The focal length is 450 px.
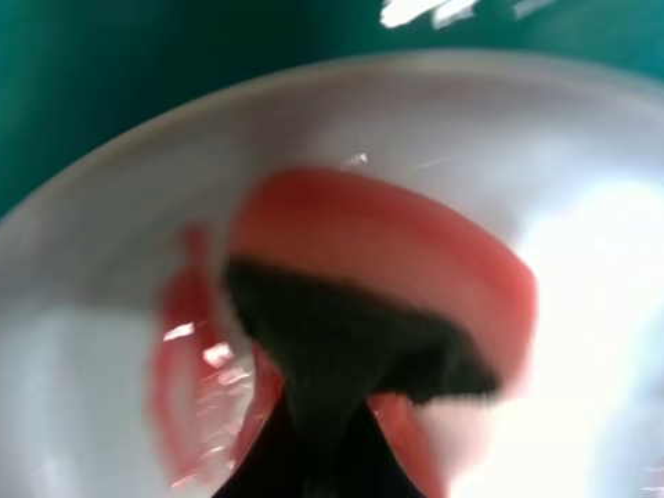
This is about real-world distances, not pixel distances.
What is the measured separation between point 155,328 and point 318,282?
3.8 centimetres

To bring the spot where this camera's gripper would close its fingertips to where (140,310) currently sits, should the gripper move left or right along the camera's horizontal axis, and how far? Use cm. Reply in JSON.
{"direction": "left", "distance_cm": 3.8}

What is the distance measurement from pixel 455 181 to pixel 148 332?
7.2 cm

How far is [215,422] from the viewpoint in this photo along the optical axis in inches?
4.18

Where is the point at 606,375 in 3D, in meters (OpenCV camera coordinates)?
(0.065, 0.030, 0.107)

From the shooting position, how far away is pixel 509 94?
0.080m

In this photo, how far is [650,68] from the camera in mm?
81

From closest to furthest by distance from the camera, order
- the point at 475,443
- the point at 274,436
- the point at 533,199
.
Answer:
the point at 274,436
the point at 533,199
the point at 475,443

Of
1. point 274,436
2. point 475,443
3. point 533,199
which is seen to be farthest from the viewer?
point 475,443

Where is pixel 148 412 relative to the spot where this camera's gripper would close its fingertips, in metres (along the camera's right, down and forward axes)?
(-0.040, 0.005, 0.009)

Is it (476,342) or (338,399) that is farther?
(476,342)

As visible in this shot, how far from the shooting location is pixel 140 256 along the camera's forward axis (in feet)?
0.295

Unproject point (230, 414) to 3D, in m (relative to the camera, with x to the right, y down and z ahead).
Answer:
(-0.024, 0.039, 0.105)

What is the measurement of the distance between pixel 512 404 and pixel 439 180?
6.0cm

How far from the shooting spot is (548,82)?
0.261ft

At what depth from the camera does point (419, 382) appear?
4.15 inches

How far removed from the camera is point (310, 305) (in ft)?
0.300

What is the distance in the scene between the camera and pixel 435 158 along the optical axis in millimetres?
87

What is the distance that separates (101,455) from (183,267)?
56 millimetres

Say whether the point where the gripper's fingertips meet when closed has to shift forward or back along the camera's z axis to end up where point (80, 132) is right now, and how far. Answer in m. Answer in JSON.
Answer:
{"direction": "back", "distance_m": 0.018}

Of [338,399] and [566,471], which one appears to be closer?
[338,399]

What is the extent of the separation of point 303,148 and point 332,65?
1.6cm

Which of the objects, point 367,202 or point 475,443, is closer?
point 367,202

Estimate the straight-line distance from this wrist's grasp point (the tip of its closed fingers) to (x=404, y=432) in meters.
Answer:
0.029

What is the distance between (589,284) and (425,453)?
2.25 inches

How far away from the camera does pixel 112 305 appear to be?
93 millimetres

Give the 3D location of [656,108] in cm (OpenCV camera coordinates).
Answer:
(6.0, -2.6, 8.4)
